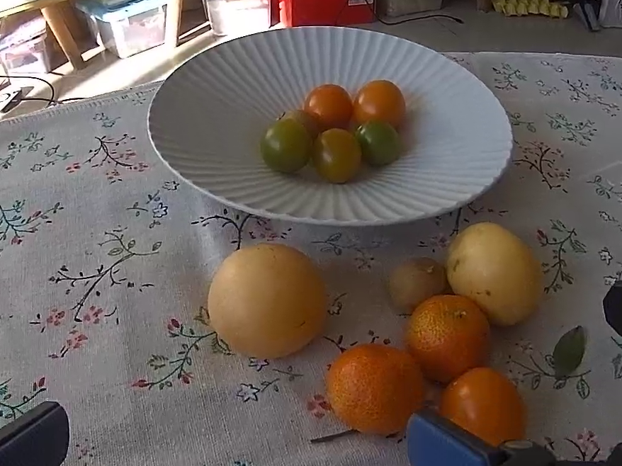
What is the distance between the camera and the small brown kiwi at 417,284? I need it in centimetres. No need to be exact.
It's about 22 centimetres away.
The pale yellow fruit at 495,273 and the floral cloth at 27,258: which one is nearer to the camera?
The pale yellow fruit is closest.
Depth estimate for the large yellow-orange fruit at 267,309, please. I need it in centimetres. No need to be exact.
It's roughly 21 centimetres from the lens.
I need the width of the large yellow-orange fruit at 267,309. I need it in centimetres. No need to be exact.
5 centimetres or so.
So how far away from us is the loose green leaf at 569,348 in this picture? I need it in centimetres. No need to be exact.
Roughly 21 centimetres.
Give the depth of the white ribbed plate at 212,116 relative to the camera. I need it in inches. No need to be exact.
Maybe 12 inches.
